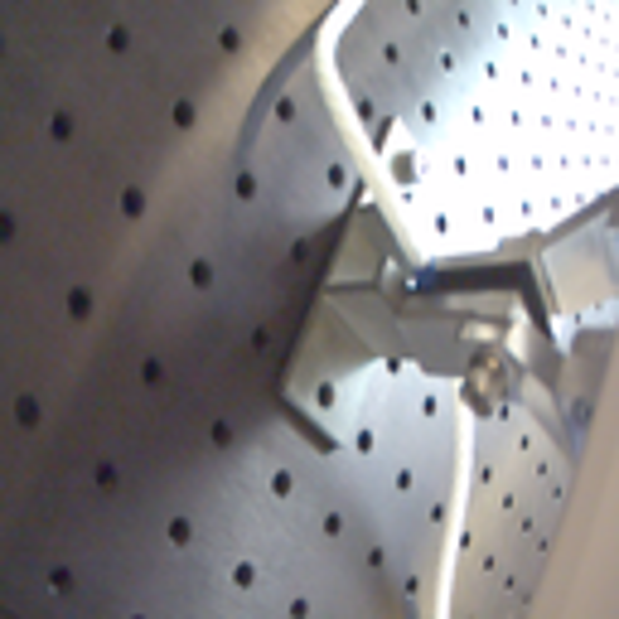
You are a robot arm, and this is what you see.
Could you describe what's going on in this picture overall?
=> A metallic assembly with angled plates sits against a grey surface covered in rows of small dark holes. Pale cable-like strands run above and below it, and a smooth beige shape fills the lower right edge.
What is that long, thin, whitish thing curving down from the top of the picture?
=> It looks like a white cable or thin tube.
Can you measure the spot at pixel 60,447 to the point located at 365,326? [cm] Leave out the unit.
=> 9.5
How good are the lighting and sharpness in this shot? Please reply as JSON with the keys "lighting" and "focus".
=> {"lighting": "uneven, with a very bright overexposed area at the upper right and dimmer areas on the left", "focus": "soft and somewhat blurry"}
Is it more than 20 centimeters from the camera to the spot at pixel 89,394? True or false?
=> false
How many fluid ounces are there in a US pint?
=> There are 16 US fluid ounces in a US pint.
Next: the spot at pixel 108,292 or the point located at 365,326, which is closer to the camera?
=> spot at pixel 108,292
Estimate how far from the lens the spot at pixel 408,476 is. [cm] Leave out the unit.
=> 19.2
